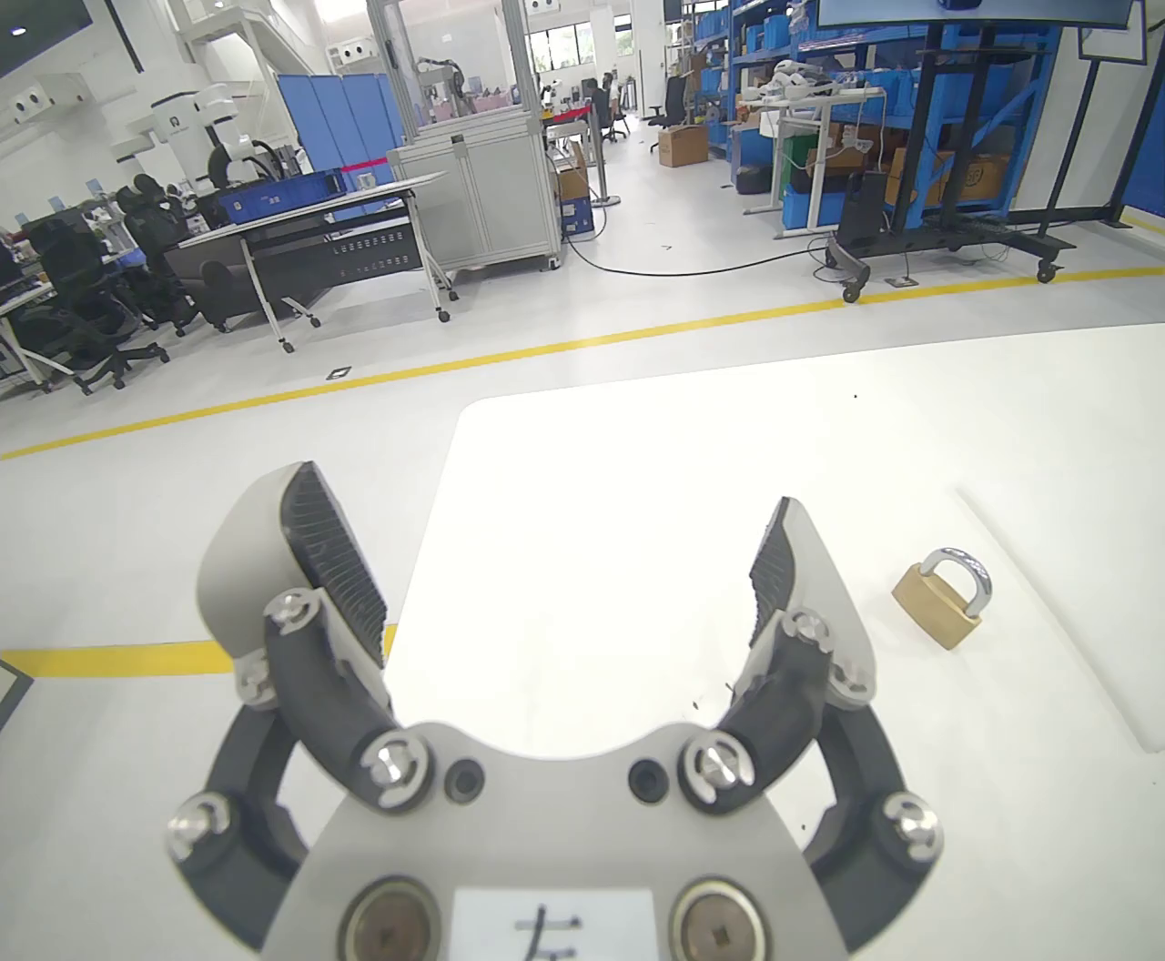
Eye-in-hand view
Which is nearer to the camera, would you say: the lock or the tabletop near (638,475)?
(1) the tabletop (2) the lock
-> 2
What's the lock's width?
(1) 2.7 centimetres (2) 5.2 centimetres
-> 2
